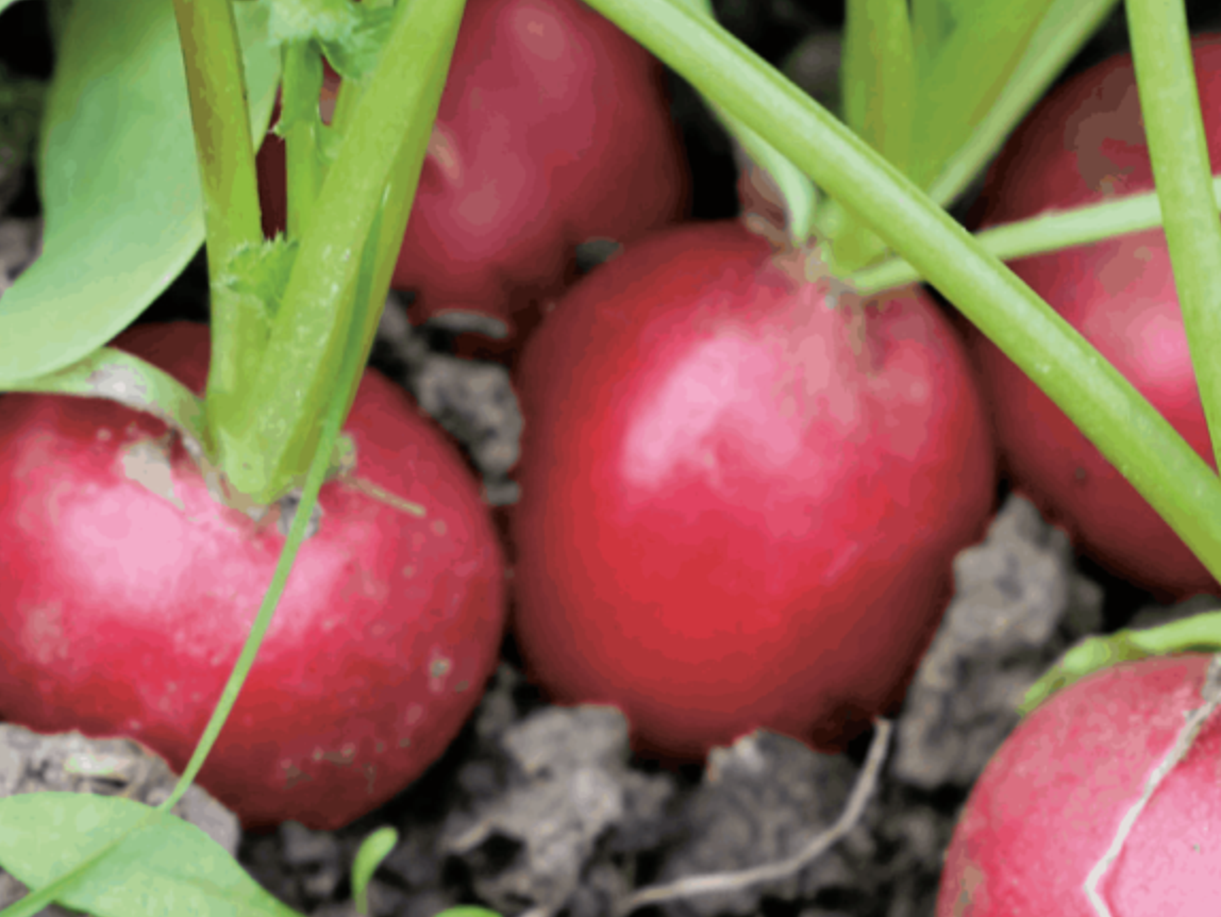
### Measure the red radish seen at column 1139, row 298 to the green stem seen at column 1175, row 107, straight line. No need to be exact.
0.04 metres

